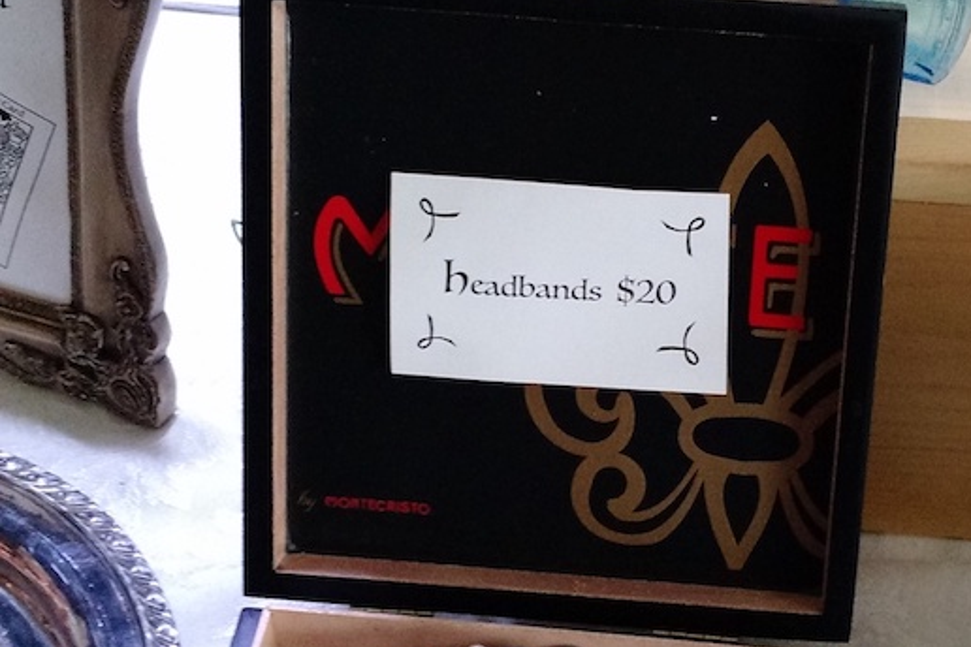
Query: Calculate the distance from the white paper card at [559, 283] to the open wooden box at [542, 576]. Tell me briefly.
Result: They're about 8.7 cm apart.
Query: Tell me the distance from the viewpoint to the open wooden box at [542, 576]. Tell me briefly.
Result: 84.2 cm, roughly.
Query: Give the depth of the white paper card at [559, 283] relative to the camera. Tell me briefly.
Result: It's 80.8 cm away.
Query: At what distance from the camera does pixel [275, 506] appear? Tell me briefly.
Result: 83.4 cm.
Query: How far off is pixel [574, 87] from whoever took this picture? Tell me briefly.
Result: Somewhere near 78.9 cm.
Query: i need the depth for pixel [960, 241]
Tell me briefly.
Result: Close to 85.4 cm.
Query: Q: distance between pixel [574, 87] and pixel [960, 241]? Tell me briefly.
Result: ~13.0 cm
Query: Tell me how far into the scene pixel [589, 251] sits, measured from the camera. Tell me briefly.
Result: Roughly 80.3 cm.
